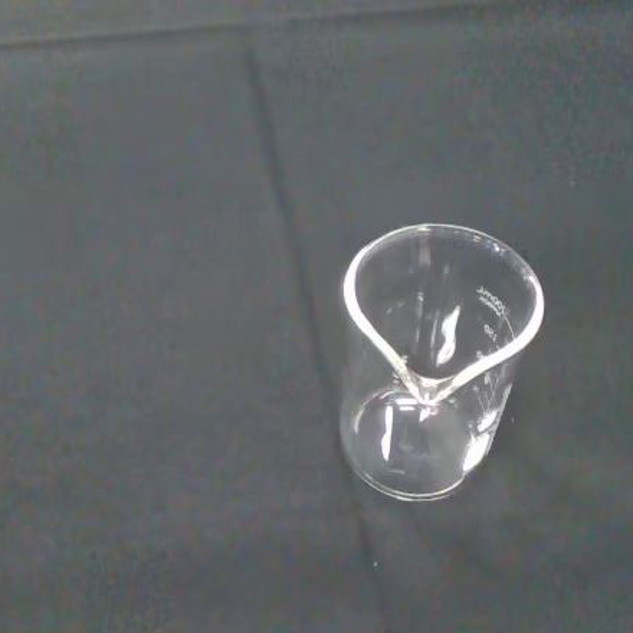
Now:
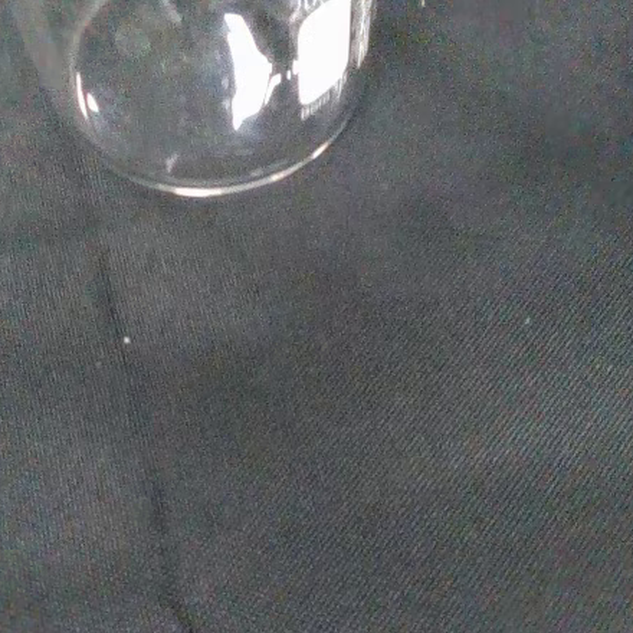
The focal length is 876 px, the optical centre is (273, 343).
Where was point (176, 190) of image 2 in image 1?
[395, 496]
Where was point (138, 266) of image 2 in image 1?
[379, 531]
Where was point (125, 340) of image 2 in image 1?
[375, 564]
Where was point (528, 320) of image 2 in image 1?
[560, 578]
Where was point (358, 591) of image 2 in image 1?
out of view
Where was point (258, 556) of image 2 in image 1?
out of view
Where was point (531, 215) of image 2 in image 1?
[562, 529]
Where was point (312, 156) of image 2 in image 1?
[460, 488]
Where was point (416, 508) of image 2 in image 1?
out of view
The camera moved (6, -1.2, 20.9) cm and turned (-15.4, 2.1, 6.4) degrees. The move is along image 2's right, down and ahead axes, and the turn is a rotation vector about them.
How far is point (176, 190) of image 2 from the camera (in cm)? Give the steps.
In image 1: (395, 496)
Lens distortion: small
With the camera's turn undone = (395, 496) rotated by (15.4, -2.1, -6.4) degrees = (364, 246)
Parallax in x = 364 - 176 = 188 px
Pixels from centre = 364 - 273 = 91 px
Depth = (focal length · move right - pixels from centre · move ahead) / parallax = (876 · 6 - 91 · 20.9) / 188 = (5256 - 1901.9) / 188 = 3354.1 / 188 = 17.8 cm
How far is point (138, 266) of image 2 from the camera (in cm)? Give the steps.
In image 1: (379, 531)
Lens distortion: small
With the camera's turn undone = (379, 531) rotated by (15.4, -2.1, -6.4) degrees = (352, 282)
Parallax in x = 352 - 138 = 214 px
Pixels from centre = 352 - 273 = 79 px
Depth = (focal length · move right - pixels from centre · move ahead) / parallax = (876 · 6 - 79 · 20.9) / 214 = (5256 - 1651.1) / 214 = 3604.9 / 214 = 16.8 cm
